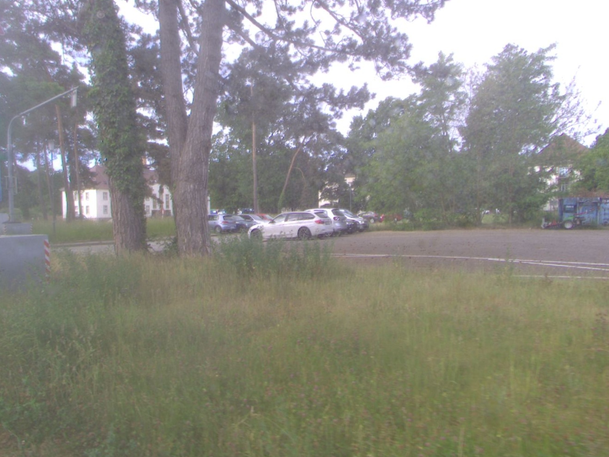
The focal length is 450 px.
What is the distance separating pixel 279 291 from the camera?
6352 mm

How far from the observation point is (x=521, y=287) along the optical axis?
658 cm

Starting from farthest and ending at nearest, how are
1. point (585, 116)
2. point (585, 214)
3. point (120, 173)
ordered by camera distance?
point (585, 214), point (585, 116), point (120, 173)

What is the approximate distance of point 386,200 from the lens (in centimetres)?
2933

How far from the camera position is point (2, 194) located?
7.00 metres

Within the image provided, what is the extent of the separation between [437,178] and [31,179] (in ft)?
219

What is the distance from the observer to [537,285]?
22.3ft

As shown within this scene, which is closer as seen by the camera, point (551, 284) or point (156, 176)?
point (551, 284)

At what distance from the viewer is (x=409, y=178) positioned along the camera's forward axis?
28264 mm

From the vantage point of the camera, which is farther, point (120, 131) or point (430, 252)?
point (430, 252)

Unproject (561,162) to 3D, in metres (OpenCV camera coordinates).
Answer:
(12.88, -3.17, 23.53)

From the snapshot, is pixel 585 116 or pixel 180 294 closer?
pixel 180 294

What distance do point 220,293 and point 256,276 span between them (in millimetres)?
916

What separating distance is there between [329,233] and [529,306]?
17.9 meters

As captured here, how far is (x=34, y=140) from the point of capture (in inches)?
2363

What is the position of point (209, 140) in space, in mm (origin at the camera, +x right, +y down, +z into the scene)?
(-2139, -1881, 10076)

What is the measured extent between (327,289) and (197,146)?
16.5ft

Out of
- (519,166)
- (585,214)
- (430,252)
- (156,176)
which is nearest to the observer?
(430,252)

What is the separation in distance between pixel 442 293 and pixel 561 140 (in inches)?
895

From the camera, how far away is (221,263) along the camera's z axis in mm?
7615

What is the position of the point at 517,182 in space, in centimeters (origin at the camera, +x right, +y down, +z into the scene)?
(1203, -253, 2646)

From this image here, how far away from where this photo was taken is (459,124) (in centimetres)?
2686

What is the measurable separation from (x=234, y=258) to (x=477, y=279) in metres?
3.84
